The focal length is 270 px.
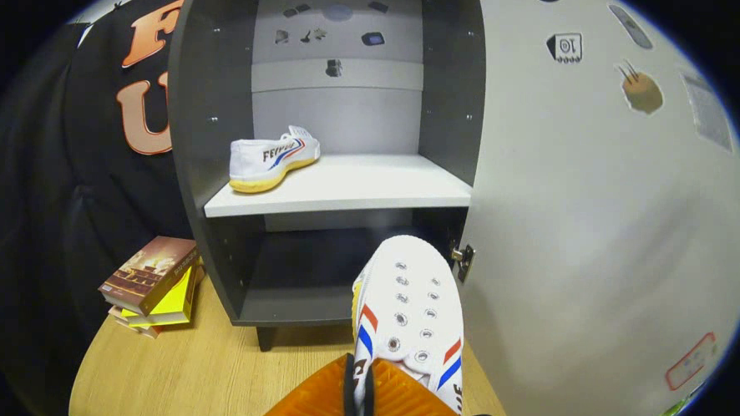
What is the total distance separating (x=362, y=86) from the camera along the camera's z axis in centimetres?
50.3

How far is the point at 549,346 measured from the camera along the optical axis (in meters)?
0.180

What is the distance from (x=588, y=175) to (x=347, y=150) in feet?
1.516

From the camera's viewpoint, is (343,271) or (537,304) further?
(343,271)

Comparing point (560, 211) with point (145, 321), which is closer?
point (560, 211)

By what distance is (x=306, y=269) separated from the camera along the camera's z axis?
1.525 feet

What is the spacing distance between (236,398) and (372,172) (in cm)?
47.2

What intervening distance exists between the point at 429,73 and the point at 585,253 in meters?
0.465

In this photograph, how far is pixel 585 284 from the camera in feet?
0.511

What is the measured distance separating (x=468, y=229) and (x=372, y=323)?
0.799 ft

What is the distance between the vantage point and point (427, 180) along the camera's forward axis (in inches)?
15.04

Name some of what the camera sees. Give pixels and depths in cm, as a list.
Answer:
- wooden floor [194, 383]: 30.1 cm
- white shelf [352, 186]: 34.0 cm
- grey shoe cabinet [199, 124]: 26.0 cm

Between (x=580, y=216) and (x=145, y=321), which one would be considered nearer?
(x=580, y=216)

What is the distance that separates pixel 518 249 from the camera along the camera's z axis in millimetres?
245

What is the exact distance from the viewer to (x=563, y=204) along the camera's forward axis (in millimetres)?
185

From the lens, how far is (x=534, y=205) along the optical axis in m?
0.221

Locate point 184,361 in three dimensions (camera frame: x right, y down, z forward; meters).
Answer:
(-0.348, 0.312, 0.341)

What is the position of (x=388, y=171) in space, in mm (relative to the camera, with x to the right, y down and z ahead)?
(29, -65, 418)
